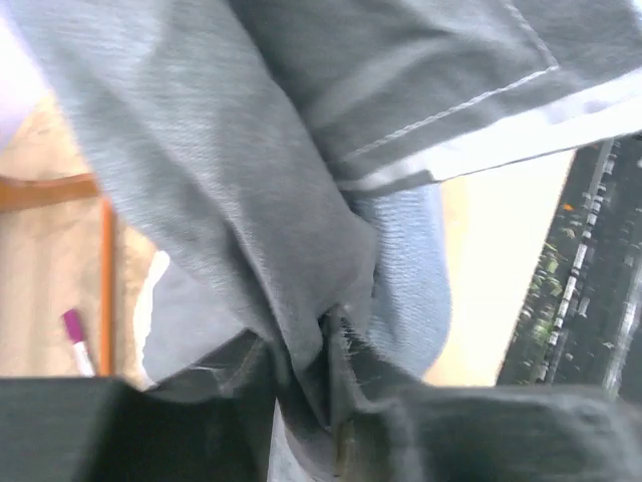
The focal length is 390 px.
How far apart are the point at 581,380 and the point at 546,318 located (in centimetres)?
6.7

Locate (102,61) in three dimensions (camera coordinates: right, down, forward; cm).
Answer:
(-5.1, -4.1, 8.7)

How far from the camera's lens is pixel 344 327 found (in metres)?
0.113

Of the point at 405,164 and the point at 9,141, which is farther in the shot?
the point at 9,141

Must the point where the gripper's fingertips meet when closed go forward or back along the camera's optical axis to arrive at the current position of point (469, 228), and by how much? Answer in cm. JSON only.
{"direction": "forward", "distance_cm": 30.3}

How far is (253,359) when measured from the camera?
0.088 meters

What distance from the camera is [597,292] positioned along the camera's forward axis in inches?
16.39

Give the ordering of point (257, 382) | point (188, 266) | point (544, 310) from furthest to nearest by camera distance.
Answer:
1. point (544, 310)
2. point (188, 266)
3. point (257, 382)

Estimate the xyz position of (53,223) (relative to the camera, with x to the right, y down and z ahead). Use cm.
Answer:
(-35.3, -2.7, 50.0)

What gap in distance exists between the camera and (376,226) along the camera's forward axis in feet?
0.453

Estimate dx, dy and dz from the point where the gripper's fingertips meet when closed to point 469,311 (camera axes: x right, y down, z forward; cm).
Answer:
(16.6, 4.9, 27.8)

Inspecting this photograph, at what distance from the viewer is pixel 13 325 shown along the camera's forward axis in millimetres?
466

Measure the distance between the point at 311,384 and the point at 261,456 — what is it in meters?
0.033

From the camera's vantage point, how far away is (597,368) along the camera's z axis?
1.297 feet

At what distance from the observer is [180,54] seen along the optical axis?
89mm

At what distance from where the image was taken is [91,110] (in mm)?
92

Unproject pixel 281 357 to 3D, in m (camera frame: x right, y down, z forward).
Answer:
(-0.012, 0.031, 0.107)

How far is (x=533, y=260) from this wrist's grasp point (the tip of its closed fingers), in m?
0.375

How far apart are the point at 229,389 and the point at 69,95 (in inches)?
3.05

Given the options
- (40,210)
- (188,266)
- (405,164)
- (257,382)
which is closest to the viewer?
(257,382)

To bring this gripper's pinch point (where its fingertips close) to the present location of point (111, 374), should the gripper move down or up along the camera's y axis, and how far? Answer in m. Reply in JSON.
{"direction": "down", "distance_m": 0.119}

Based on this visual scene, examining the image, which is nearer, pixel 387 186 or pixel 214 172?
pixel 214 172

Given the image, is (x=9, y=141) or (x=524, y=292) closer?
(x=524, y=292)

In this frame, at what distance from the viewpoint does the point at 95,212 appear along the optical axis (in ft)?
1.634

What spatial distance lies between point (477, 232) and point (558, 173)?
0.124 m

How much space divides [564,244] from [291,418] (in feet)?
1.421

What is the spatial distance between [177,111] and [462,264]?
1.320 feet
